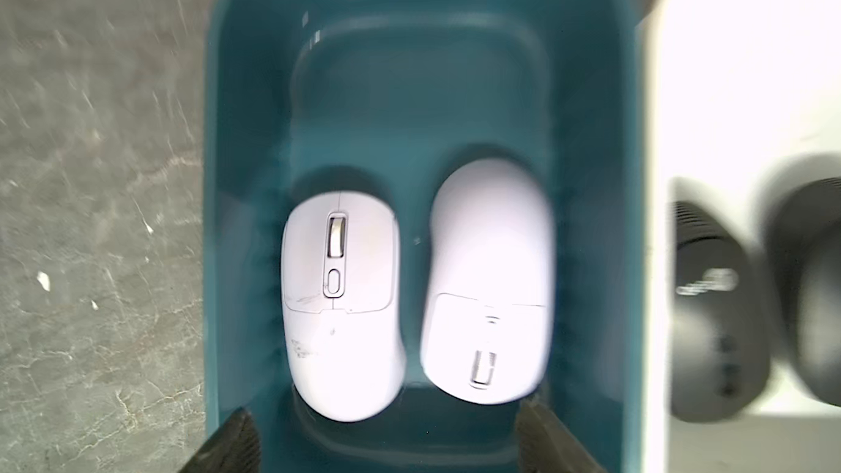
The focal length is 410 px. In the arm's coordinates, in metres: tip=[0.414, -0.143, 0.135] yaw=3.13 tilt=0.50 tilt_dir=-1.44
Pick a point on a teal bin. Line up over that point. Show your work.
Teal bin: pixel (419, 41)
Going straight down, the gripper lands at: (407, 313)
Gap right in the picture ≈ 0.008 m
Gap up in the picture ≈ 0.134 m
Picture right, in the arm's axes = (cos(yaw), sin(yaw)) = (cos(3.13), sin(3.13)) = (-1.000, 0.012)
Picture up, in the arm's axes = (-sin(yaw), cos(yaw)) = (-0.012, -1.000)
Move = gap right × picture right + gap up × picture up = 0.008 × (-1.000, 0.012) + 0.134 × (-0.012, -1.000) = (-0.010, -0.134) m
Target = tip + move = (0.414, -0.143) + (-0.010, -0.134) = (0.404, -0.277) m
Length of the move = √((-0.010)² + (-0.134)²) = 0.134 m
Lined up to begin with (within 0.02 m)? 0.134 ≥ 0.02, so no
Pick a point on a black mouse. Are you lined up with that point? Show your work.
Black mouse: pixel (721, 331)
Going straight down, the gripper lands at: (407, 313)
Gap right in the picture ≈ 0.139 m
Gap up in the picture ≈ 0.000 m
Picture right, in the arm's axes = (cos(yaw), sin(yaw)) = (cos(3.13), sin(3.13)) = (-1.000, 0.012)
Picture up, in the arm's axes = (-sin(yaw), cos(yaw)) = (-0.012, -1.000)
Move = gap right × picture right + gap up × picture up = 0.139 × (-1.000, 0.012) + 0.000 × (-0.012, -1.000) = (-0.139, 0.002) m
Target = tip + move = (0.414, -0.143) + (-0.139, 0.002) = (0.275, -0.141) m
Length of the move = √((-0.139)² + 0.002²) = 0.139 m
Lined up (within 0.02 m)? 0.139 ≥ 0.02, so no
